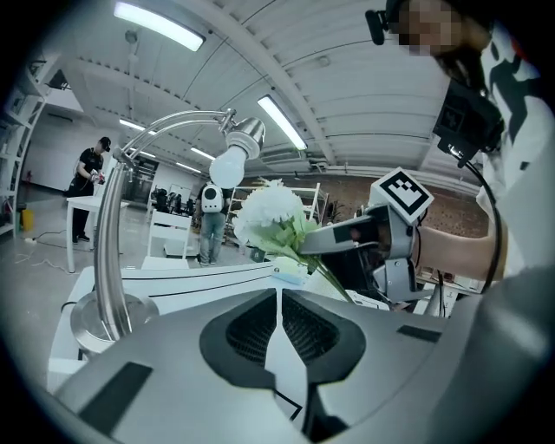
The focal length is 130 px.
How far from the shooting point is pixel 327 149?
242.9 centimetres

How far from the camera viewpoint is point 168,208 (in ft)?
11.693

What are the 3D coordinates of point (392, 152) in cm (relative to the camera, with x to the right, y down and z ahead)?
(218.2, -137.6, 187.1)

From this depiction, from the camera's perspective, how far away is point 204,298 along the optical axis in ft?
0.856

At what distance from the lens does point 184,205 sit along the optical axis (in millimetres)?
5008

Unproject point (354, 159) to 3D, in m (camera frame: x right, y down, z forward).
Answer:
(1.730, -1.486, 2.608)

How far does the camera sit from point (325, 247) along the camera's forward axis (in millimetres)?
141

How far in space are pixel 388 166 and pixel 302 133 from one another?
2053mm

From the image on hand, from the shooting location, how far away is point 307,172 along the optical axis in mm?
3292

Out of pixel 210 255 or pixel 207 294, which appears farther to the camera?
pixel 210 255

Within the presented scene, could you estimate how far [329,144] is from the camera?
7.838 ft

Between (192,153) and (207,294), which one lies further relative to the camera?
(192,153)

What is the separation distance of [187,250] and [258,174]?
3.435m

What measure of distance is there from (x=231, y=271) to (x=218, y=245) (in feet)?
6.284

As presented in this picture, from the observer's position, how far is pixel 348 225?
0.444 feet

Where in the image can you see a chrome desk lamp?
[107, 252]

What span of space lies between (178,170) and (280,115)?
530.9 centimetres
